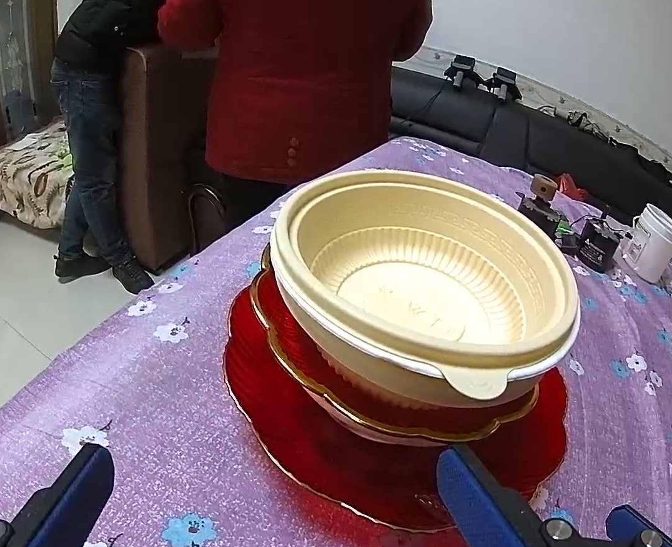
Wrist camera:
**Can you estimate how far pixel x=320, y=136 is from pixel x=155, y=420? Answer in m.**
Roughly 0.681 m.

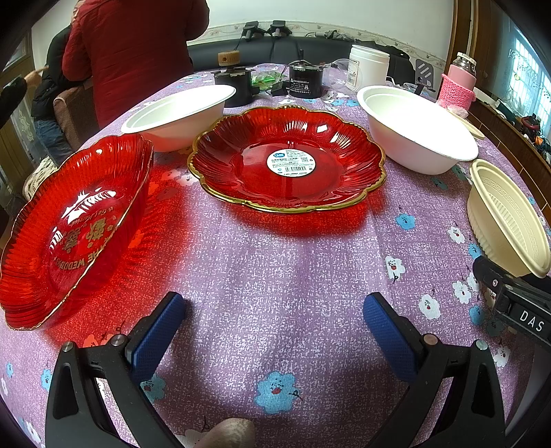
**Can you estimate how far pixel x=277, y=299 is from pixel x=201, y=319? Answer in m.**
Roughly 0.044 m.

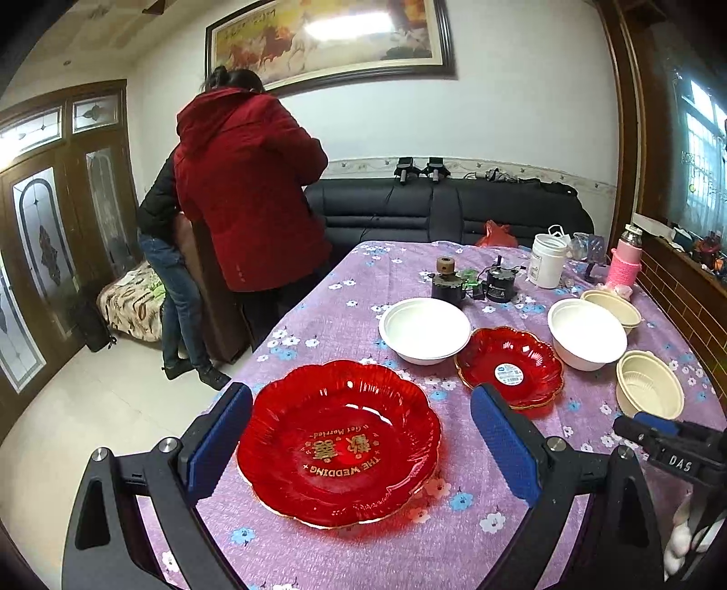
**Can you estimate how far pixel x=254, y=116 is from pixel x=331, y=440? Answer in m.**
Roughly 0.797 m.

